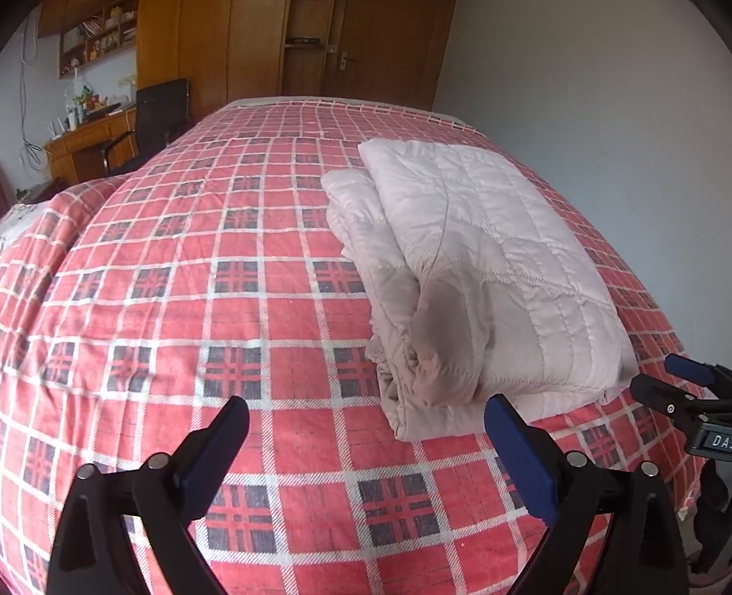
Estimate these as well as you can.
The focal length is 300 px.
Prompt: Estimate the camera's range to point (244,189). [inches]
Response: I'd estimate 15.2 inches.

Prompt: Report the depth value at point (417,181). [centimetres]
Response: 23.7 centimetres from the camera.

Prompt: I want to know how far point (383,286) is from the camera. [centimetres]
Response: 19.0 centimetres or so.

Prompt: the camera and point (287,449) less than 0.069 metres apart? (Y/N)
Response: N

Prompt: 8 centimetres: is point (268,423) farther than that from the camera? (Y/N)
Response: Y

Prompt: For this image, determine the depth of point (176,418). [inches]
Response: Its depth is about 6.5 inches.

